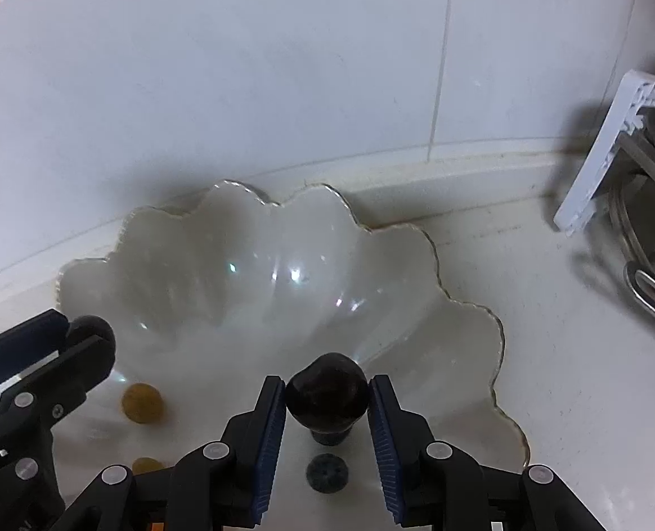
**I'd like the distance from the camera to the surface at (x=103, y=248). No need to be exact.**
The depth is 23 cm.

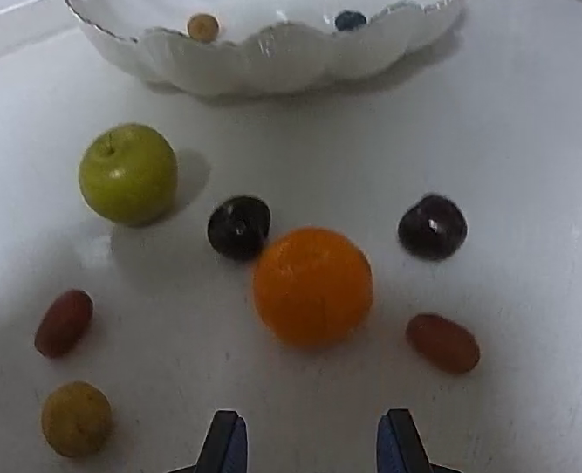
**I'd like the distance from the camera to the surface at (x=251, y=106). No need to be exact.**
The depth is 33 cm.

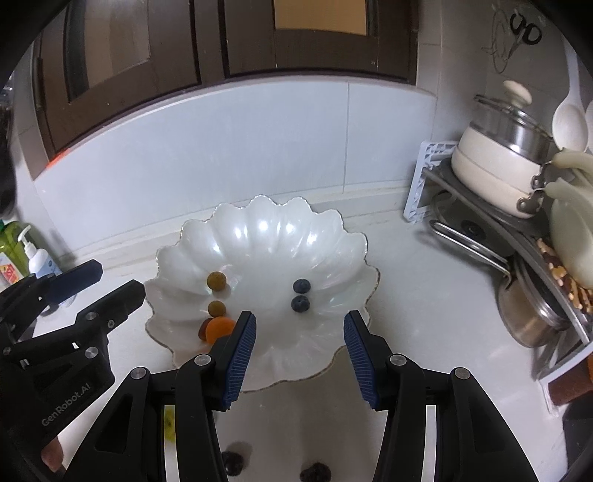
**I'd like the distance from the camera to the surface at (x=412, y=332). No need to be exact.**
The depth is 26 cm.

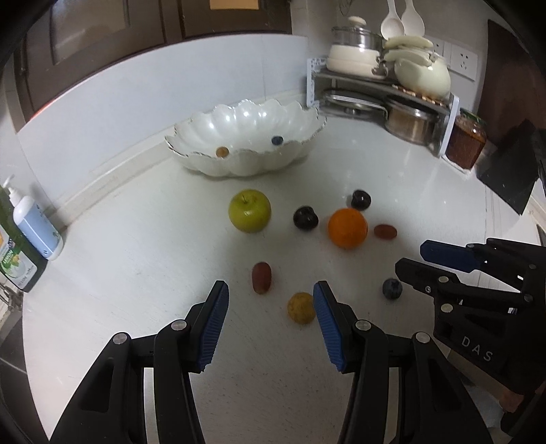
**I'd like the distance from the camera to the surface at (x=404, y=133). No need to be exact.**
The depth is 41 cm.

